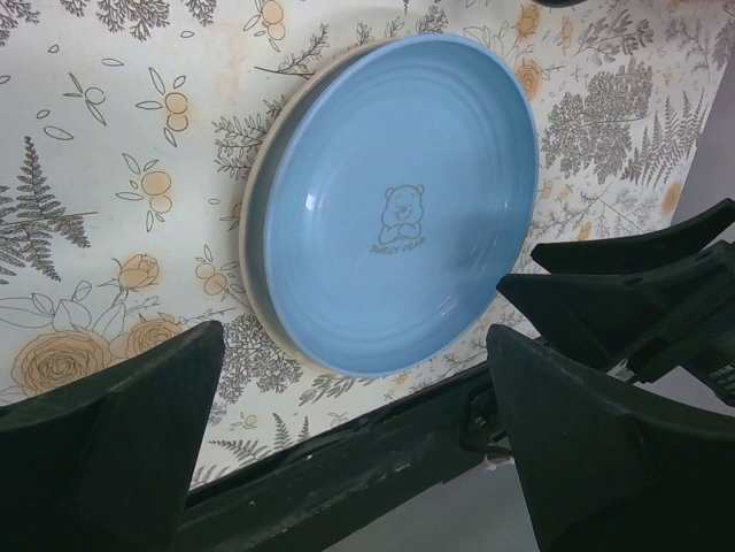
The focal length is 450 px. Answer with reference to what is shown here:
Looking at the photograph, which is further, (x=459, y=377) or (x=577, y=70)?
(x=459, y=377)

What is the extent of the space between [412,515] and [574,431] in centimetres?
43.5

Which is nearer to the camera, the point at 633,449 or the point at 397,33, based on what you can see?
the point at 633,449

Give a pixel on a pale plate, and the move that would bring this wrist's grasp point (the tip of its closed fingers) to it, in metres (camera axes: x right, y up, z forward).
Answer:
(255, 230), offset (-0.049, 0.042, 0.069)

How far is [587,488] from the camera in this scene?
8.6 cm

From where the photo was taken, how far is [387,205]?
0.27m

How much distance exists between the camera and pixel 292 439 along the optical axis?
0.32 metres

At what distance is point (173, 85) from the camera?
0.636ft

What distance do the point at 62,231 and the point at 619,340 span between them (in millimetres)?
282

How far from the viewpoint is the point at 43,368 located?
0.21 metres

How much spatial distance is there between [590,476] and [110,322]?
21.2 cm

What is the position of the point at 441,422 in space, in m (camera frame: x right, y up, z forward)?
(0.079, -0.135, 0.429)

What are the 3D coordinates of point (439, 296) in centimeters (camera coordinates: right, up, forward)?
(5.7, -1.1, 32.1)

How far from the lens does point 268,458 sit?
1.049 ft

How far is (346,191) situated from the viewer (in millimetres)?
247

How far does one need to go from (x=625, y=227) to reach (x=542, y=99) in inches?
9.03

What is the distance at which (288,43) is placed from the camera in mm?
214

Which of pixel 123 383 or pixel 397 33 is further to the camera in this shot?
pixel 397 33
